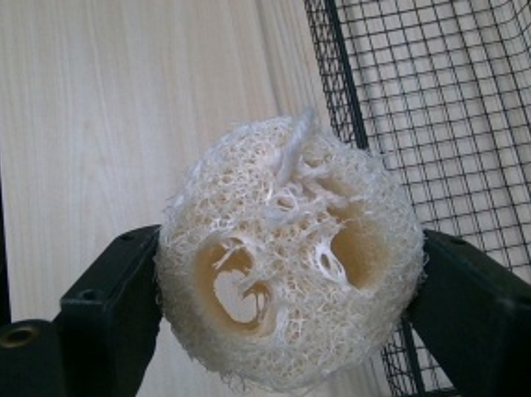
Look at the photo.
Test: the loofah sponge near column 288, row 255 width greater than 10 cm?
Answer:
No
